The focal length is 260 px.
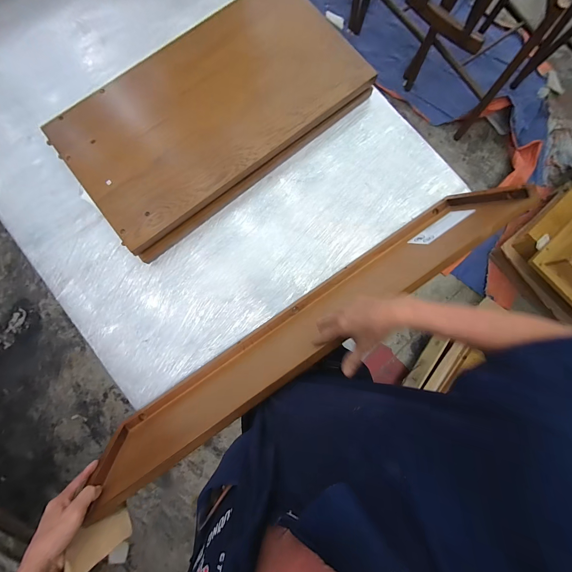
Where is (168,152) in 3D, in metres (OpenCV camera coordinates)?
(-0.283, -0.323, 0.660)

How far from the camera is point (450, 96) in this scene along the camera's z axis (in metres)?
1.501

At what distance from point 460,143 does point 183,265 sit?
1752 mm

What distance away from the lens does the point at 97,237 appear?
694 millimetres

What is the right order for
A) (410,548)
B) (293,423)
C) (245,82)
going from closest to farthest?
1. (410,548)
2. (293,423)
3. (245,82)

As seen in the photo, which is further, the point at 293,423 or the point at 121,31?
the point at 121,31

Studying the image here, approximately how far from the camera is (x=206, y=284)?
668 millimetres

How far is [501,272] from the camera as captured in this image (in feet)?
4.544

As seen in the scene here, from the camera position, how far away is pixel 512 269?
1325mm

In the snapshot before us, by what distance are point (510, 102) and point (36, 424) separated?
3115 mm

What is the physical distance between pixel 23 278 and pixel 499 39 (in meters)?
3.040

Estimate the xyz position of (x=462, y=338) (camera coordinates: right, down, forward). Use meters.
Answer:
(0.227, 0.069, 0.333)

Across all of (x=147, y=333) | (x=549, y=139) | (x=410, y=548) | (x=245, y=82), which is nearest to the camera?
(x=410, y=548)

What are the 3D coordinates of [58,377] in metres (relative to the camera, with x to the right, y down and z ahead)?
(-1.278, 0.518, 1.518)

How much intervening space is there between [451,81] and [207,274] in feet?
5.781

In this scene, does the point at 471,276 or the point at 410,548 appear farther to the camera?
the point at 471,276

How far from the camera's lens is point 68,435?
4.741ft

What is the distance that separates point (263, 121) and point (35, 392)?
6.141ft

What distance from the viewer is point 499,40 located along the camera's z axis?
4.860 ft

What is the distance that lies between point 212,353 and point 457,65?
1.915 metres

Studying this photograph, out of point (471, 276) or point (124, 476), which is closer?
point (124, 476)

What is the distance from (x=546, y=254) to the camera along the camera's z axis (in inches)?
44.55

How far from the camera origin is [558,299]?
1217mm
